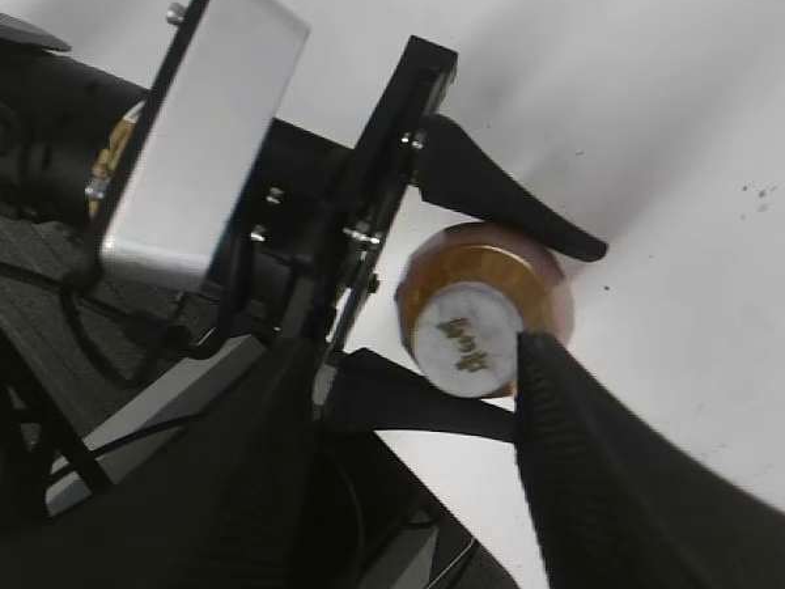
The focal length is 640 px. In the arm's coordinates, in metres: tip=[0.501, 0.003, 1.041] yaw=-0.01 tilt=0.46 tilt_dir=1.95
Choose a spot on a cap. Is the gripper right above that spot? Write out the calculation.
Cap: pixel (467, 342)
Spot straight below the gripper: (447, 344)
Error right in the picture ≈ 0.006 m
Error up in the picture ≈ 0.001 m
Picture right, in the arm's axes = (cos(yaw), sin(yaw)) = (cos(-0.01), sin(-0.01)) = (1.000, -0.010)
Picture up, in the arm's axes = (-sin(yaw), cos(yaw)) = (0.010, 1.000)
Move = error right × picture right + error up × picture up = 0.006 × (1.000, -0.010) + 0.001 × (0.010, 1.000) = (0.006, 0.001) m
New position = tip + move = (0.501, 0.003) + (0.006, 0.001) = (0.507, 0.004) m
Distance to move = √(0.006² + 0.001²) = 0.006 m
Lined up (within 0.02 m)? 0.006 < 0.02, so yes
